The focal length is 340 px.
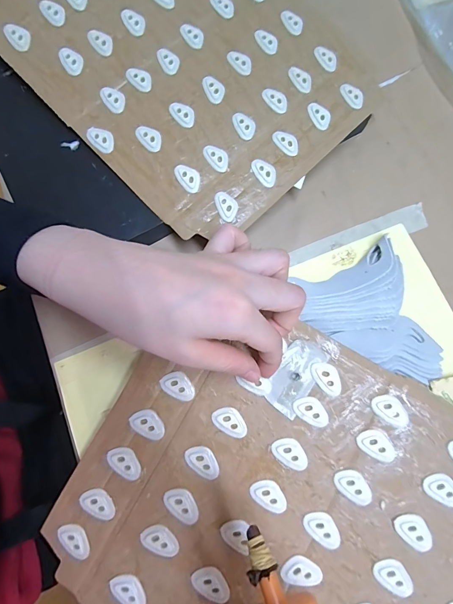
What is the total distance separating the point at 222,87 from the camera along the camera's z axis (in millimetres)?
273

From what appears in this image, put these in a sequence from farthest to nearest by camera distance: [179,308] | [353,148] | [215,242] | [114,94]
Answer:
[353,148]
[114,94]
[215,242]
[179,308]

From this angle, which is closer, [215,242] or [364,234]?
[215,242]

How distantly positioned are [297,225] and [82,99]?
20.7 centimetres

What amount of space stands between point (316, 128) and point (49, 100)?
0.223 metres

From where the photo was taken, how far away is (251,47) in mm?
277

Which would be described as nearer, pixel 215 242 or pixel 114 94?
pixel 215 242

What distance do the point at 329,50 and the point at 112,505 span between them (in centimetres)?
40.2

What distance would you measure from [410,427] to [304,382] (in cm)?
7.7

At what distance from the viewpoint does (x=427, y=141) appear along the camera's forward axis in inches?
11.94

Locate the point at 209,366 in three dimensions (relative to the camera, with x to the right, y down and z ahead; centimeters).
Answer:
(-1.0, 3.8, 21.2)

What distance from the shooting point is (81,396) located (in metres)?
0.274

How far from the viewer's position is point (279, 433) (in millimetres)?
248

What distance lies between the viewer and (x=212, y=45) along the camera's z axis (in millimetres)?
277

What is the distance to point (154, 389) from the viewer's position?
0.844ft

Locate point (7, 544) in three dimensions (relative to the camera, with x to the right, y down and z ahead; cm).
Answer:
(-18.4, 20.2, 30.9)

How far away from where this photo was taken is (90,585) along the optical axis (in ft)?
0.816

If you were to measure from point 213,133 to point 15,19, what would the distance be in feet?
0.616

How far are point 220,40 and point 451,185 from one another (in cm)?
24.4

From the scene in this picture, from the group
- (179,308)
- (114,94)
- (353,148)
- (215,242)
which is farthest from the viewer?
(353,148)

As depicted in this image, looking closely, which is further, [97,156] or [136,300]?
[97,156]

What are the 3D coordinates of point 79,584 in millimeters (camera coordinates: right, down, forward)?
(-99, 188, 250)

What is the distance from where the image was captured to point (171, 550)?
245 millimetres
